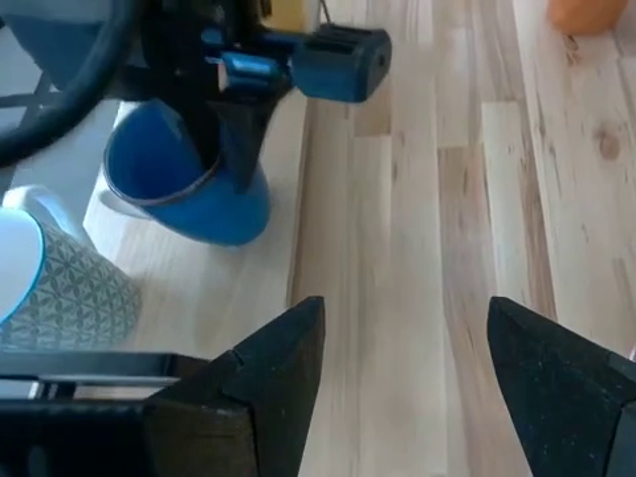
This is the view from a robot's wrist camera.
1. Should I advise someone starting from the grey-patterned white mug at (x=27, y=286) to search to the right in the image for the blue mug at (x=192, y=186)?
yes
2. After swapping the grey-patterned white mug at (x=27, y=286) with the blue mug at (x=192, y=186), is the grey-patterned white mug at (x=27, y=286) on the left or right side of the blue mug at (x=192, y=186), as seen by the camera?
right
